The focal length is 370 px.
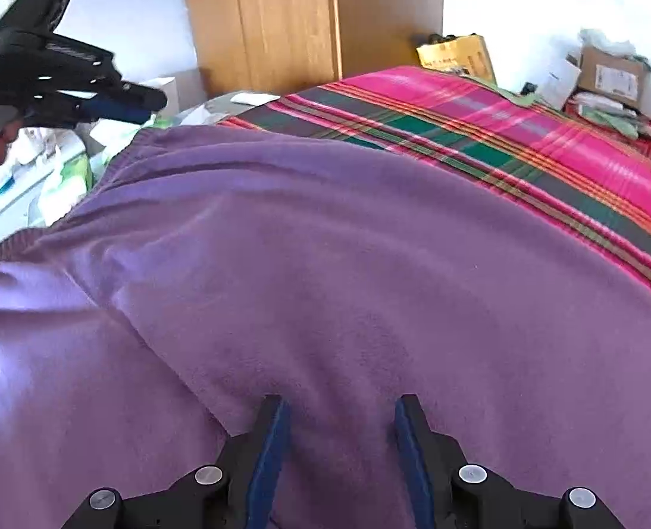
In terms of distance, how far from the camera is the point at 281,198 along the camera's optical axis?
211 millimetres

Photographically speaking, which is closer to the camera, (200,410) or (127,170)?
(200,410)

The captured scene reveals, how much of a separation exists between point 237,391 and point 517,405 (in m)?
0.103

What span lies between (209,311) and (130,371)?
0.145 feet

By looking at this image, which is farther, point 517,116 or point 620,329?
point 517,116

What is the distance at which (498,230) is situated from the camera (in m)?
0.181

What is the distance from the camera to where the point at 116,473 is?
0.339 ft

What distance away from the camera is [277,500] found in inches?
3.90

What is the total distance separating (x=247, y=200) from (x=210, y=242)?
40 mm

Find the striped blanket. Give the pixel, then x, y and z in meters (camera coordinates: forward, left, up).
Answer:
(645,210), at (0.200, -0.244, 0.052)

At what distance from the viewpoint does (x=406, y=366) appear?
0.418 ft

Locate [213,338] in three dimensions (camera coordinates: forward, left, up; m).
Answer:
(0.138, 0.044, -0.028)

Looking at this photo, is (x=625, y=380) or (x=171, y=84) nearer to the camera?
(x=625, y=380)

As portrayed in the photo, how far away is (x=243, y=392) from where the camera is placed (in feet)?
0.399

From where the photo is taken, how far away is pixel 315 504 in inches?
3.87

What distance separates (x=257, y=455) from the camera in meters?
0.081

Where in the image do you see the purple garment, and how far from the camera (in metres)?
[349, 287], 0.156 metres

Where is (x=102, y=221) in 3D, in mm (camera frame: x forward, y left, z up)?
(221, 155, 35)

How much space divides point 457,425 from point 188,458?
9.6 cm
